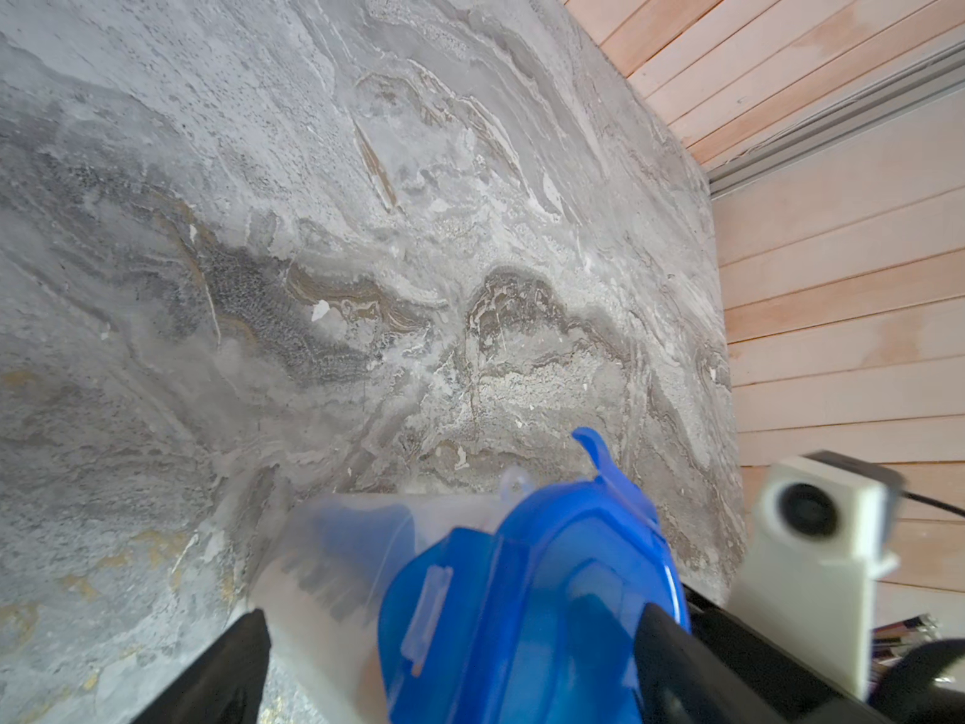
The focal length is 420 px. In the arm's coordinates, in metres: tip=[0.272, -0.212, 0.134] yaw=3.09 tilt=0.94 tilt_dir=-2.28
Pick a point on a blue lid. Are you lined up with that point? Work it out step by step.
Blue lid: at (512, 611)
Going straight down, the gripper lands at: (448, 625)
Gap right in the image ≈ 0.005 m
Gap up in the image ≈ 0.005 m
Image right, in the arm's axes = (cos(yaw), sin(yaw)) = (cos(3.09), sin(3.09)) = (-0.999, 0.052)
Image up, in the arm's axes = (-sin(yaw), cos(yaw)) = (-0.052, -0.999)
Move = gap right · image right + gap up · image up = 0.005 · (-0.999, 0.052) + 0.005 · (-0.052, -0.999) = (-0.005, -0.005) m
Target = tip + move = (0.272, -0.212) + (-0.005, -0.005) = (0.267, -0.217) m
Length of the move = √((-0.005)² + (-0.005)²) = 0.007 m
Lined up (within 0.02 m)? 0.007 < 0.02, so yes
